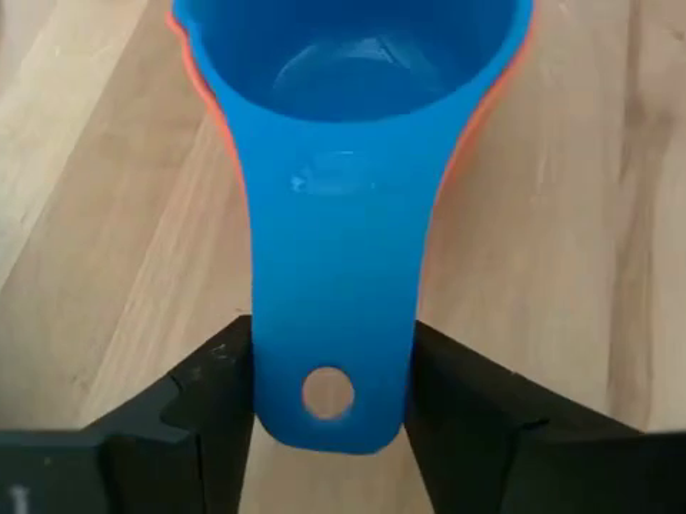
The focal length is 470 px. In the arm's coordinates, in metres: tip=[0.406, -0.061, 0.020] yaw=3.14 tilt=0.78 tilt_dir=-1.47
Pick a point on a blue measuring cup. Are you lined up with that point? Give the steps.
Blue measuring cup: pixel (348, 84)
Spot straight below the gripper: (319, 342)
Offset right in the picture: about 0.013 m
Offset up in the picture: about 0.088 m
Picture right, in the arm's axes = (cos(yaw), sin(yaw)) = (cos(3.14), sin(3.14)) = (-1.000, 0.002)
Picture up, in the arm's axes = (-sin(yaw), cos(yaw)) = (-0.002, -1.000)
Move = offset right * picture right + offset up * picture up = 0.013 * (-1.000, 0.002) + 0.088 * (-0.002, -1.000) = (-0.013, -0.088) m
Goal = tip + move = (0.406, -0.061) + (-0.013, -0.088) = (0.393, -0.149) m
Distance to move = sqrt((-0.013)^2 + (-0.088)^2) = 0.089 m
Lined up (within 0.02 m)? 0.089 >= 0.02, so no
